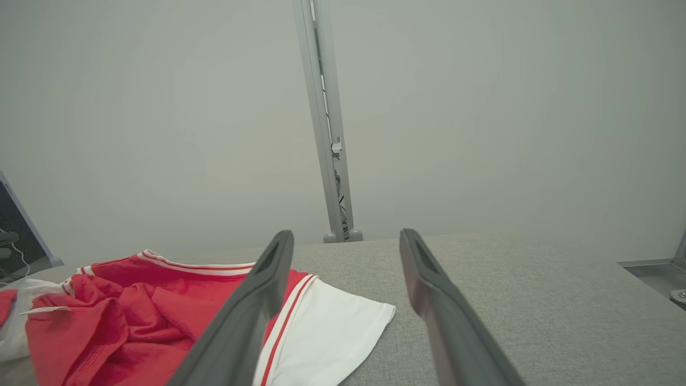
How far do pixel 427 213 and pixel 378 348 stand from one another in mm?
529

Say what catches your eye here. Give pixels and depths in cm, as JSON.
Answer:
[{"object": "garment", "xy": [134, 316], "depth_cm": 25.9}]

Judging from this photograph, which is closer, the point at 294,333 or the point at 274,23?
the point at 294,333

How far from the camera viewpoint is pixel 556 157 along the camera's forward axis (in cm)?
62.3

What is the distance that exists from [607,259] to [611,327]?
14.7 cm

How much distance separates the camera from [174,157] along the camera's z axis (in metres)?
0.681

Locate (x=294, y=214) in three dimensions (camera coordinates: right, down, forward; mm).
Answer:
(-135, 0, 727)

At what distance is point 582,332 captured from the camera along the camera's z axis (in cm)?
23.1

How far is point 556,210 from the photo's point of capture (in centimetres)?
67.6

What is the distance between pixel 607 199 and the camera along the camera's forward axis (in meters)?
0.651

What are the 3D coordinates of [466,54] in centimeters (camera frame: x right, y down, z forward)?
(26.2, -33.9, 55.6)

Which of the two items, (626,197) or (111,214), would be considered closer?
(626,197)

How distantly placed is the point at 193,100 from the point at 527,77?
0.759 meters

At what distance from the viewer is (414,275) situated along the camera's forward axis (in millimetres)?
85

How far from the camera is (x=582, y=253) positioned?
0.350 meters

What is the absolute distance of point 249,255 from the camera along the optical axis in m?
0.441

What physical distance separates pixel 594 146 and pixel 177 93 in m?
0.992

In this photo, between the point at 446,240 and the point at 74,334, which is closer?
the point at 74,334
